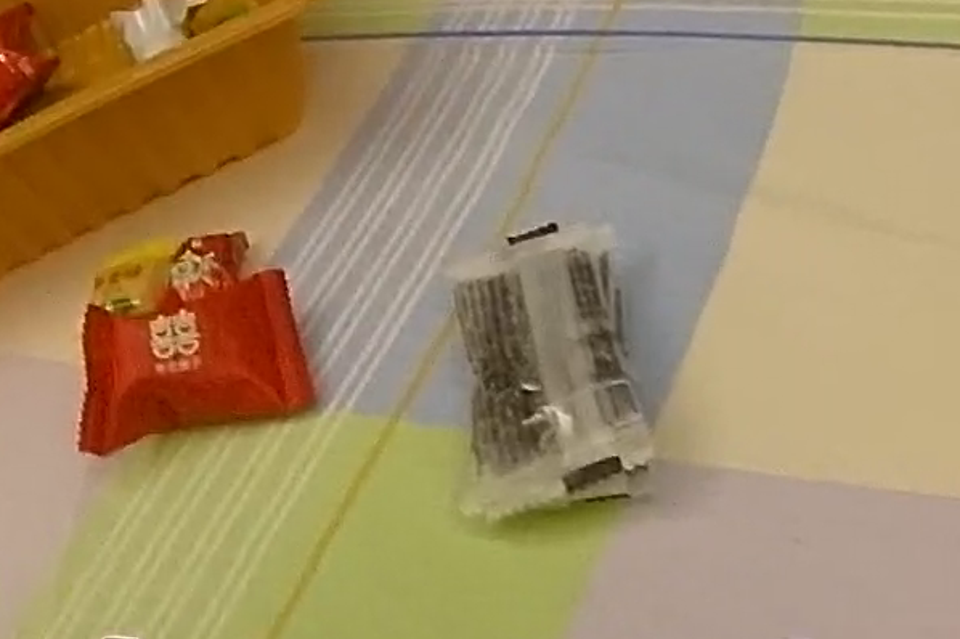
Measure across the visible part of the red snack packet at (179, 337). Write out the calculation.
Real span ≈ 6.3 cm
Opposite edges: (84, 358), (292, 313)
Span in the image = √((292 − 84)² + (358 − 313)²) = 213 px
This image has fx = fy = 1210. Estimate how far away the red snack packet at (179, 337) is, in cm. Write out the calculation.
Distance from the camera = focal length × real span ÷ span in the image = 1210 × 6.3 ÷ 213 = 35.8 cm
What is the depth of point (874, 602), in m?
0.25
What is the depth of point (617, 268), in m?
0.34
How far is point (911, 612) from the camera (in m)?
0.24
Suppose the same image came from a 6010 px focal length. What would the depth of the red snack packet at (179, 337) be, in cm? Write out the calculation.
Distance from the camera = focal length × real span ÷ span in the image = 6010 × 6.3 ÷ 213 = 177.8 cm
